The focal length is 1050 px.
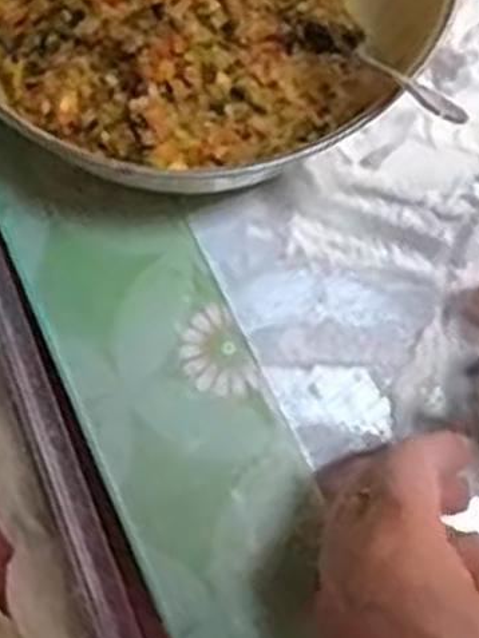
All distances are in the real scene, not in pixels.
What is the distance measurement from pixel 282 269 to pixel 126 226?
6.9cm

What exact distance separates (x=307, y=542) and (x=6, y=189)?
19.1 cm

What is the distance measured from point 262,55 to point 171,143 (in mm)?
59

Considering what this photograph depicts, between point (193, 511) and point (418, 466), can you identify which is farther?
point (193, 511)

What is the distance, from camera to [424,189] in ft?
1.489

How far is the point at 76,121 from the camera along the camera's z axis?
1.282ft

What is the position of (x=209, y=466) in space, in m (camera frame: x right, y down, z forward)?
(-0.012, 0.057, 0.417)

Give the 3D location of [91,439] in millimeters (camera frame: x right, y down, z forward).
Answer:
(-59, 47, 418)

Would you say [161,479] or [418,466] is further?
[161,479]

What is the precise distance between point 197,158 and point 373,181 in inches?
3.89

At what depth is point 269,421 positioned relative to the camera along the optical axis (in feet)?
1.385

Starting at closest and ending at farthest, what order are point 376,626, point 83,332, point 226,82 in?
1. point 376,626
2. point 226,82
3. point 83,332

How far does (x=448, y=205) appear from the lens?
0.452 metres

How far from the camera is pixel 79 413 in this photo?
16.56 inches

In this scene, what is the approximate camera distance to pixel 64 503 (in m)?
0.404

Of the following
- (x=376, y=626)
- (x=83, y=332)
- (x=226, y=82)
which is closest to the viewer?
(x=376, y=626)

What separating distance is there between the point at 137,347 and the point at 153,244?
0.147ft

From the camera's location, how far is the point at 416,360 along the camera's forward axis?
16.96 inches

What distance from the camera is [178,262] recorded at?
1.440 feet

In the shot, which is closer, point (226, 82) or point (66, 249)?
point (226, 82)

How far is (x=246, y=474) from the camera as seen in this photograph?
416mm

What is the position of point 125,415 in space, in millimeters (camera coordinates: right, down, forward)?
(-46, 38, 421)

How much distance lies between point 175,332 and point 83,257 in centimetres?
5.1
